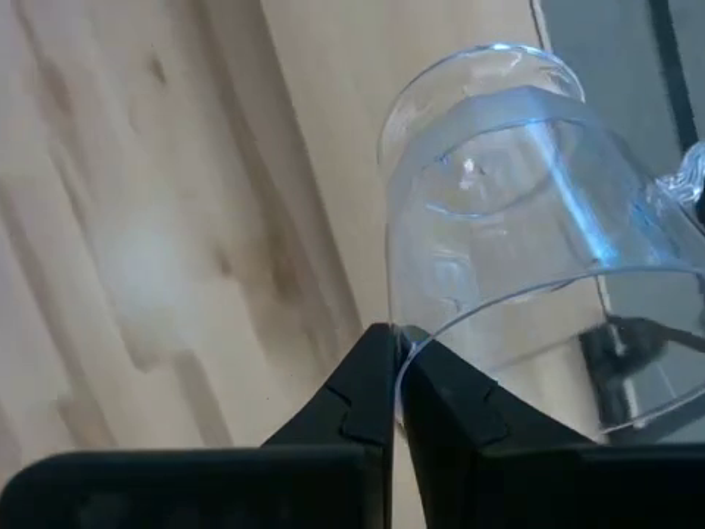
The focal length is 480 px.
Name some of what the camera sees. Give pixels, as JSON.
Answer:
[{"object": "clear cup", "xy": [561, 241]}]

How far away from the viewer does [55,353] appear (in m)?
0.33

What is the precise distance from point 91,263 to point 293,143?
0.545 feet

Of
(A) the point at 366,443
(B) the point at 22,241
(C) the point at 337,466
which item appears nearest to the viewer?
(C) the point at 337,466

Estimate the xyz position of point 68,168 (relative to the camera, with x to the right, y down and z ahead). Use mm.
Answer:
(-193, -65, 326)

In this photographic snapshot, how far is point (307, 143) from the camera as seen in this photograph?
32.3 cm

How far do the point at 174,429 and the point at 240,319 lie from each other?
0.09 metres

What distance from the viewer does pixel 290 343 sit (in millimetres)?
370

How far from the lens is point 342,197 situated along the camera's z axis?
334 millimetres

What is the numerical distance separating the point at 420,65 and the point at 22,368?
1.140ft

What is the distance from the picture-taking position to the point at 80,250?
13.03 inches

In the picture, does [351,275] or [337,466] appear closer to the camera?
[337,466]

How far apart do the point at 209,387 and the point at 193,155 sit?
0.17m

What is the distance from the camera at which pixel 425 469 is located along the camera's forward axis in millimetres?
84

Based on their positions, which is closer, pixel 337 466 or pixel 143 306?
pixel 337 466

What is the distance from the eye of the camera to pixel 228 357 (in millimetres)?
360

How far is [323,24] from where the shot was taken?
0.32 m

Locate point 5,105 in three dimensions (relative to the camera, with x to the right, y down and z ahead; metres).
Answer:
(-0.228, -0.105, 0.314)
